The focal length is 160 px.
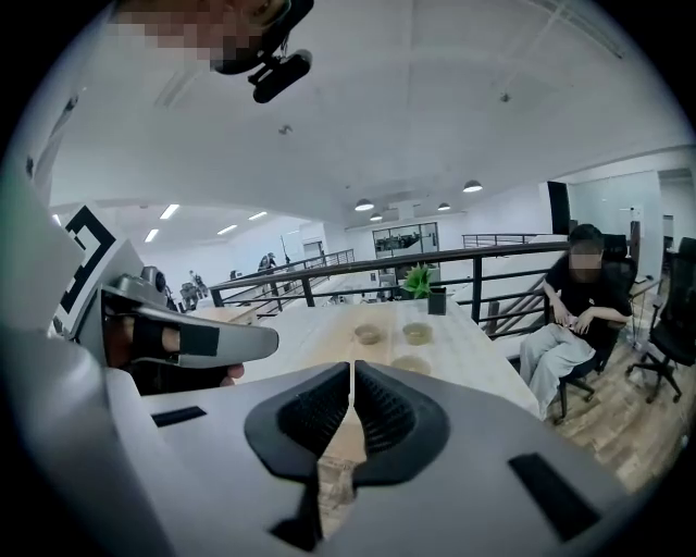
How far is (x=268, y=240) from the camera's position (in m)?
5.337

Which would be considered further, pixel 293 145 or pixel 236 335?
pixel 293 145

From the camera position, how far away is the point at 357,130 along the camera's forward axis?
2626 millimetres

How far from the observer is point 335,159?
3.431 metres

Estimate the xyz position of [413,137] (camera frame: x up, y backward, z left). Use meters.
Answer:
(3.219, -2.827, -1.360)

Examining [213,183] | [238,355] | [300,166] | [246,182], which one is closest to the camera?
[238,355]

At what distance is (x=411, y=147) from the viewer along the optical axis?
10.328ft

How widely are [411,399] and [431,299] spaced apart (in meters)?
0.794

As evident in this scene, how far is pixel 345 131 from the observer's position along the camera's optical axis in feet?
8.584

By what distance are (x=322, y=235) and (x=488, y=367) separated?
587.8 centimetres

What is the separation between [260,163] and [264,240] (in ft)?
11.216

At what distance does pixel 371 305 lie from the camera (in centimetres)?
103.8

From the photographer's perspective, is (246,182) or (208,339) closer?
(208,339)

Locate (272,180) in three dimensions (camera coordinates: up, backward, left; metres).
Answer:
(1.989, -2.704, 1.546)

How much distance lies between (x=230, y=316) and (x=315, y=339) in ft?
3.593

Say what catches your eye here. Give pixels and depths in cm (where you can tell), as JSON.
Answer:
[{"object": "bowls", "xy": [370, 335], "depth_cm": 68.2}, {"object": "seated person", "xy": [576, 300]}, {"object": "potted plant", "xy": [419, 282], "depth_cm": 73.4}]

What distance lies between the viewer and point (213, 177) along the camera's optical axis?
67.00 inches

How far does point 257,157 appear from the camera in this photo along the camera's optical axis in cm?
218.3
